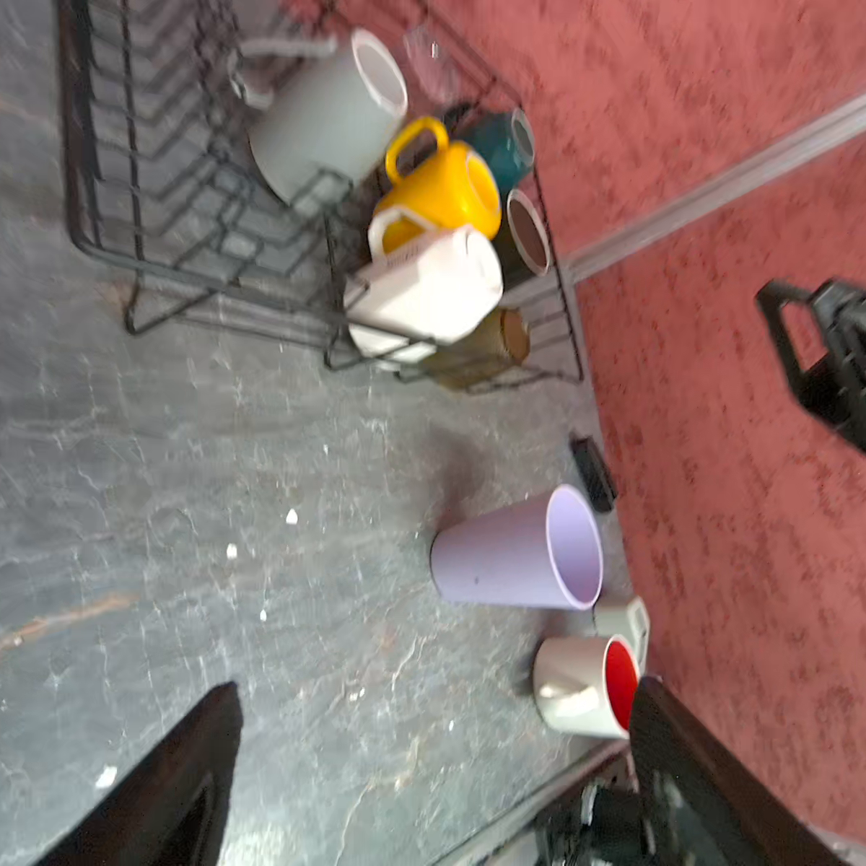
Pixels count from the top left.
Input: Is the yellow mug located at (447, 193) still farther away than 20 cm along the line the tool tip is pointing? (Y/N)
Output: Y.
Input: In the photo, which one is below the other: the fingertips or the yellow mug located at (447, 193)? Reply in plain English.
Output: In the photo, the fingertips are below the yellow mug located at (447, 193).
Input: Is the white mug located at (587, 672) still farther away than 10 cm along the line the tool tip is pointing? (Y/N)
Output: Y.
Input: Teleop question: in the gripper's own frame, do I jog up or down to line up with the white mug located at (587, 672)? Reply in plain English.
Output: For pointing at the white mug located at (587, 672), the required vertical shift in the gripper's own frame is down.
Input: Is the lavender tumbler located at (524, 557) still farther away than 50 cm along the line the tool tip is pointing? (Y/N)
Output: N.
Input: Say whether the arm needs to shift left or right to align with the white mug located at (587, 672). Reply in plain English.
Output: In this image, the white mug located at (587, 672) sits on the gripper's right.
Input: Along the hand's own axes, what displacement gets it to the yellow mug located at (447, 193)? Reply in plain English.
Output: The TCP reaches the yellow mug located at (447, 193) after a tool-frame translation of 1.6 cm to the right, 7.1 cm up and 38.1 cm forward.
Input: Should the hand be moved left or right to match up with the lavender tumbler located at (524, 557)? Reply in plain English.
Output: To center on the lavender tumbler located at (524, 557), the arm must translate right.
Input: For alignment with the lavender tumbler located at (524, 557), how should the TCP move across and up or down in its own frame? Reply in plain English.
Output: To line the gripper up with the lavender tumbler located at (524, 557) in its own frame, it should move 7.0 cm to the right and 15.4 cm down.
